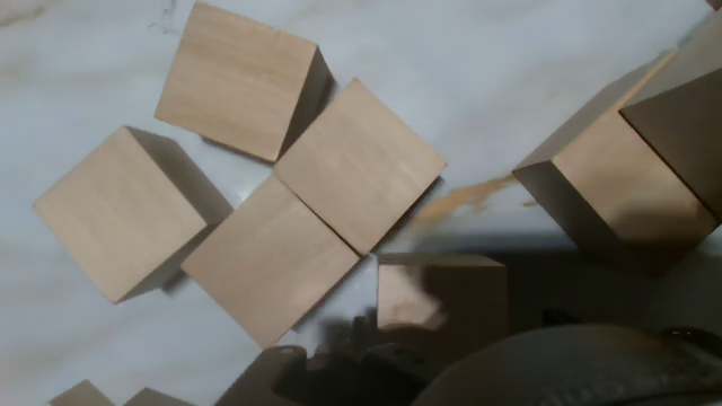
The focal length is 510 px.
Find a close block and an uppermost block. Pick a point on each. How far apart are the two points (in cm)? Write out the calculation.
Close block: pixel (133, 208), depth ~ 19.7 cm
Uppermost block: pixel (249, 77), depth ~ 19.6 cm
Offset across the image ~ 6.7 cm
Depth offset = 19.7 - 19.6 = 0.1 cm
Distance = sqrt(offset across the image**2 + depth offset**2) = sqrt(6.7**2 + 0.1**2) = 6.7 cm
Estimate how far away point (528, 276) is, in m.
0.243
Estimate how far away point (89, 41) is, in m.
0.244
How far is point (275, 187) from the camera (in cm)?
19.7
